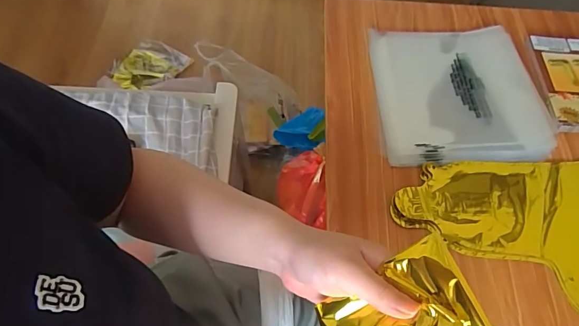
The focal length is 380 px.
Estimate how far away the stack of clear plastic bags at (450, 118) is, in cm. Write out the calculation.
Opposite edges: (377, 105), (546, 107)
Actual size ≈ 22.2 cm
Size in the image = √((546 - 377)² + (107 - 105)²) = 169 px
Depth = focal length · actual size / size in the image = 380 · 22.2 / 169 = 49.9 cm
